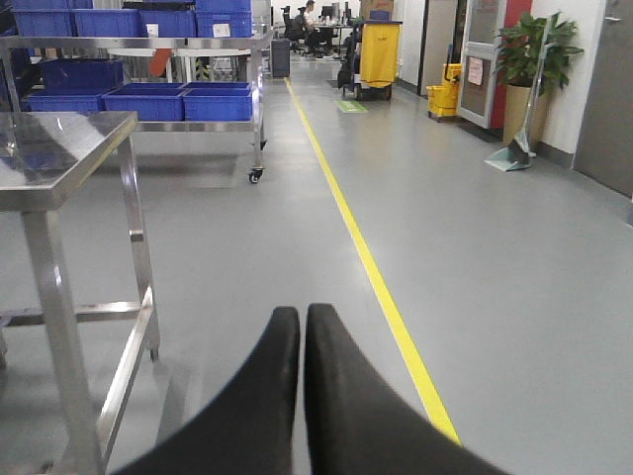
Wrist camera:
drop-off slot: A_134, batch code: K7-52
Find the distance between pixel 196,33 and the camera. Round it. -> 3.0 m
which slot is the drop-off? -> The drop-off slot is A_134.
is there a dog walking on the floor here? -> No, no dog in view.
Can you tell how far pixel 233,185 is from the camera? Round it. -> 3.1 m
How far off is pixel 392,312 from whoever took this picture? Round it. -> 1.8 m
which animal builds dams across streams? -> The beaver
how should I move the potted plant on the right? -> Grip it low by the pot and keep it upright, don't pull on the leaves.
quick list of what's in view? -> Metal table, shelf rack, blue bins, yellow floor line, potted plant, yellow cart, person in the back
The dustpan @ 515,157 vs the wheeled steel shelf rack @ 198,45: is the first one farther from the camera? -> Yes
